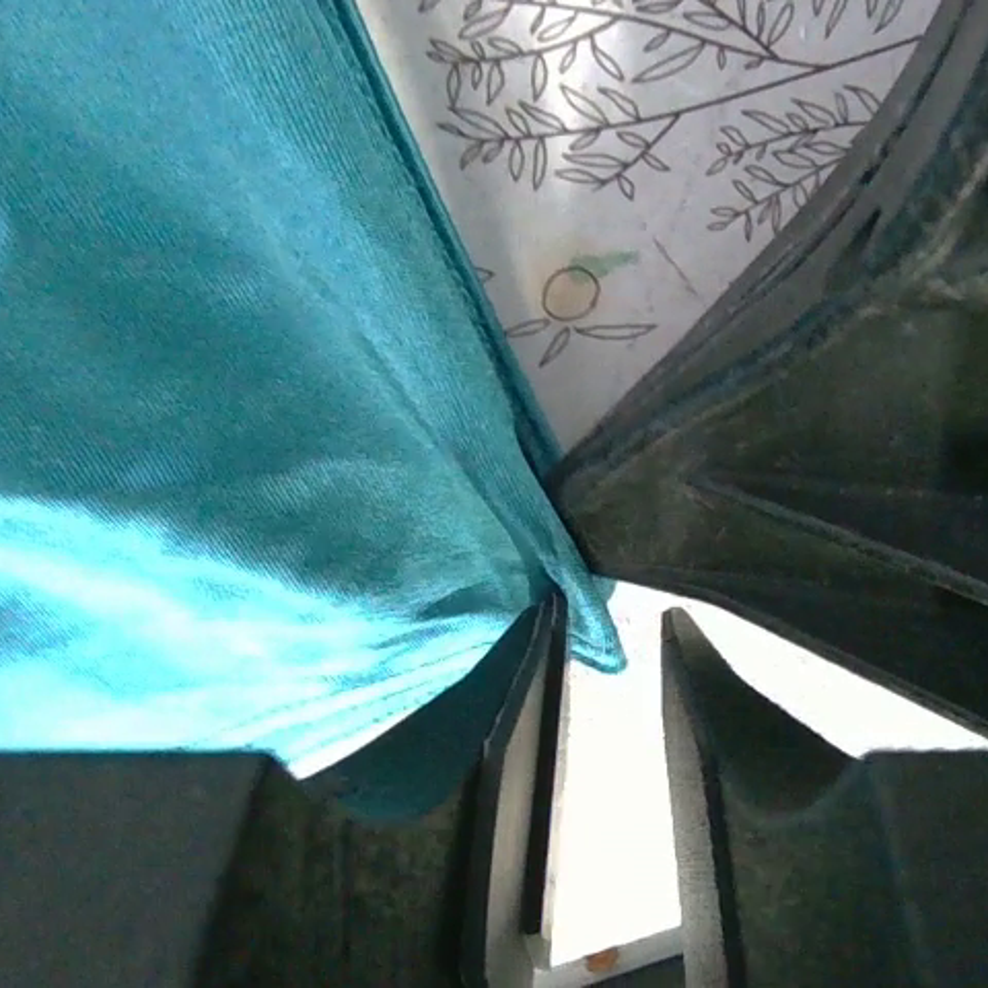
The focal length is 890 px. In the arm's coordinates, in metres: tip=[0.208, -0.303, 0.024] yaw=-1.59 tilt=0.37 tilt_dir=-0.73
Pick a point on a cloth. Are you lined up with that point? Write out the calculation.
Cloth: pixel (147, 509)
Going straight down, the gripper lands at: (608, 614)
Offset right in the picture ≈ -0.066 m
Offset up in the picture ≈ 0.029 m
Picture right, in the arm's axes = (cos(yaw), sin(yaw)) = (cos(-1.59), sin(-1.59)) = (-0.019, -1.000)
Picture up, in the arm's axes = (-sin(yaw), cos(yaw)) = (1.000, -0.019)
Move = offset right × picture right + offset up × picture up = -0.066 × (-0.019, -1.000) + 0.029 × (1.000, -0.019) = (0.030, 0.065) m
Target = tip + move = (0.208, -0.303) + (0.030, 0.065) = (0.238, -0.238) m
Distance to move = √(0.030² + 0.065²) = 0.072 m
Lined up (within 0.02 m)? 0.072 ≥ 0.02, so no
